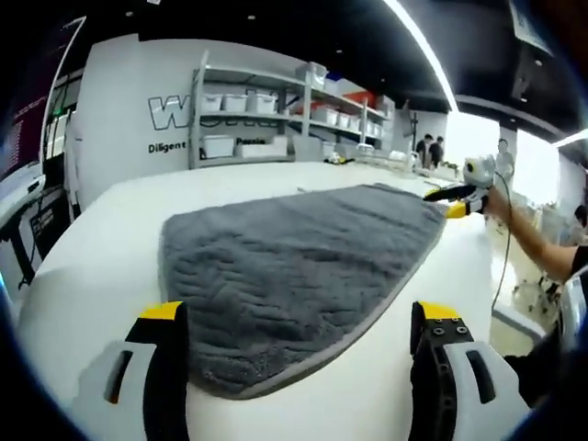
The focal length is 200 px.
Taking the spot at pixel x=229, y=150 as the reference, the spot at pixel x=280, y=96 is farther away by fifty-four centimetres.
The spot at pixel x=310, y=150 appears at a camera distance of two hundred forty-six centimetres.
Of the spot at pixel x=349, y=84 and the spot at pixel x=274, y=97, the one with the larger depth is the spot at pixel x=349, y=84.
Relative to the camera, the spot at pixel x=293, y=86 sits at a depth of two hundred forty-seven centimetres.
